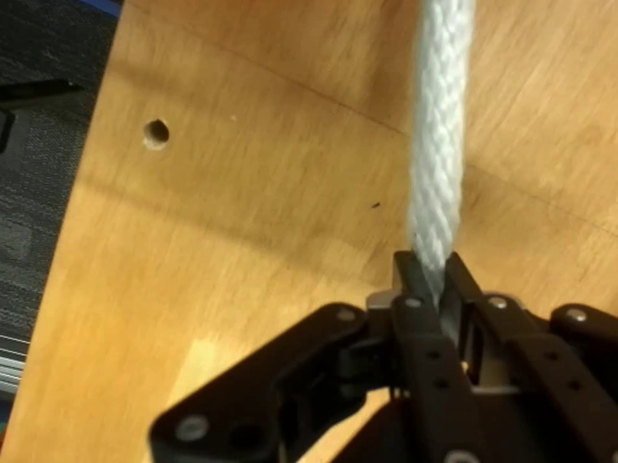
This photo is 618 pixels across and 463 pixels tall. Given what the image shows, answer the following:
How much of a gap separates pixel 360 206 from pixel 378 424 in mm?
119

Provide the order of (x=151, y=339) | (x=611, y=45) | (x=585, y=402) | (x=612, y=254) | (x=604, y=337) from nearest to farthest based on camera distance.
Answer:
(x=585, y=402) < (x=604, y=337) < (x=611, y=45) < (x=612, y=254) < (x=151, y=339)

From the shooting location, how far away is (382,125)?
0.183 meters

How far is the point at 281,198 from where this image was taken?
0.196 m

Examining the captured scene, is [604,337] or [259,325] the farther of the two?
[259,325]

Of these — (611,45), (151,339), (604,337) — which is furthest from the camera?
(151,339)

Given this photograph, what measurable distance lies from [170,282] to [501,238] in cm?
14.5

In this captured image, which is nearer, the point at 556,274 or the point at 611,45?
the point at 611,45

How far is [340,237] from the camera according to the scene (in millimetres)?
202

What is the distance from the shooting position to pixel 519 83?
17.4cm

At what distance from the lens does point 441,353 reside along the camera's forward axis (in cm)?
9.6

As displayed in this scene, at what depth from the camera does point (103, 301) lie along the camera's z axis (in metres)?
0.218

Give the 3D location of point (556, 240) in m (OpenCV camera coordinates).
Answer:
(0.107, 0.004, 0.197)

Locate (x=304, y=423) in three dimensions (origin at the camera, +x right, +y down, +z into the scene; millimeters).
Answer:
(-1, 42, 104)

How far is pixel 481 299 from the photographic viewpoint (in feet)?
0.417

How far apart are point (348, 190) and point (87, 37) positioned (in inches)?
33.43

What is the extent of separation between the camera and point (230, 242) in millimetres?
204

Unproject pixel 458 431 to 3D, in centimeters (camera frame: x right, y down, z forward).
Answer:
(2.3, 3.1, 7.2)

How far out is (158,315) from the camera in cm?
21.9

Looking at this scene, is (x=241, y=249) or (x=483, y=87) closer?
(x=483, y=87)

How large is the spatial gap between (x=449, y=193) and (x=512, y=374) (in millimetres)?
63

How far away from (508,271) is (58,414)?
226mm

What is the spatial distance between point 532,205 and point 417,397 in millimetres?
138
